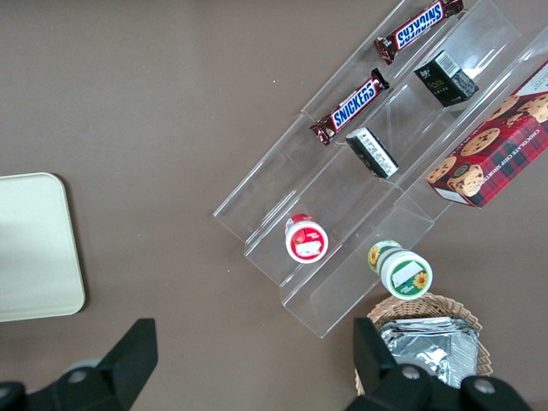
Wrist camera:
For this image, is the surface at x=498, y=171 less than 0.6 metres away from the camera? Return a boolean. true
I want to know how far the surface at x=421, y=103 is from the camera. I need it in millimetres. 582 millimetres
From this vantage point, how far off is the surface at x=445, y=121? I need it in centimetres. 56.1 centimetres
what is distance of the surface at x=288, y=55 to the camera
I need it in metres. 0.572 metres
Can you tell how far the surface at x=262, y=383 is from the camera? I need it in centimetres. 66.2 centimetres
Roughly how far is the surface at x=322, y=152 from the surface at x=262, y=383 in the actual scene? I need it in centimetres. 44.7 centimetres
